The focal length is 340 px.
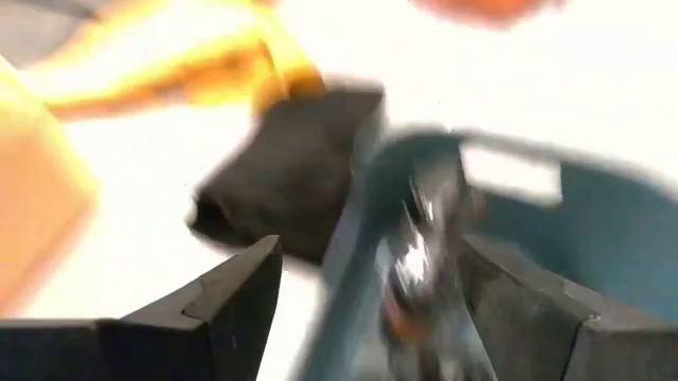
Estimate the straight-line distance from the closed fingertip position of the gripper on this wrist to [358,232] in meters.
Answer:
0.13

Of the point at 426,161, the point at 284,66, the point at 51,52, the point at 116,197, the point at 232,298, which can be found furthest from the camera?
the point at 51,52

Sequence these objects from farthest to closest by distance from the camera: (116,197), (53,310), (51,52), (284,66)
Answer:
(51,52)
(284,66)
(116,197)
(53,310)

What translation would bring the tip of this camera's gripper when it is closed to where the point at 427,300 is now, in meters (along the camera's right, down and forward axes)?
(0.041, 0.044, 0.094)

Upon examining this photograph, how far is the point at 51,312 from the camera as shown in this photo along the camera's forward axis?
0.27 m

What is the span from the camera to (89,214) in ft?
1.02

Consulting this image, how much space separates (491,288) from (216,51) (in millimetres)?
382

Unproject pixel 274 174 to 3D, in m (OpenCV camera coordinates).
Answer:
(-0.053, -0.016, 0.272)

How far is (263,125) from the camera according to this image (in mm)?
324

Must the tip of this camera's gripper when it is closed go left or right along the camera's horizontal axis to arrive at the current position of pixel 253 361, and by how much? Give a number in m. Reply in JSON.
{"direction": "left", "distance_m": 0.031}

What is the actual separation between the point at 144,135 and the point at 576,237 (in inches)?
15.43

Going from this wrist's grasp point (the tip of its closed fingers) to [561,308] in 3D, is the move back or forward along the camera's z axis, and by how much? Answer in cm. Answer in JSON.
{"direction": "back", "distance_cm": 4.7}

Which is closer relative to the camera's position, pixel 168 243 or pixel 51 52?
pixel 168 243

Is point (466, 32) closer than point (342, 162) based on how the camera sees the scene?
No

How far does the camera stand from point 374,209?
0.813 feet

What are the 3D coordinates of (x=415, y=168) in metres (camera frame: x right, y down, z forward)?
(0.052, -0.018, 0.240)

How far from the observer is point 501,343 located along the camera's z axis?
0.08m

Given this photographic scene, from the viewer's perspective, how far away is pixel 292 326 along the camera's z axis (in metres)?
0.26

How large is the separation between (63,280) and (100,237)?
0.140 feet

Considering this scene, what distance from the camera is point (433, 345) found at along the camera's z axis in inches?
8.17

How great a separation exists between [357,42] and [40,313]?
1.322 feet

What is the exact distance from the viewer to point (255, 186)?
0.858 feet

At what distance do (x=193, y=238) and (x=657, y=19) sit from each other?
1.894 ft

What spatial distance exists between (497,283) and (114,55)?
17.19 inches

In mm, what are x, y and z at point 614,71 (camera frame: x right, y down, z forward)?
(301, -135, 373)

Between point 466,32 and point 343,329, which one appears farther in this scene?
point 466,32

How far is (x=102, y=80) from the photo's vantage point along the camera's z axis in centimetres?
36.8
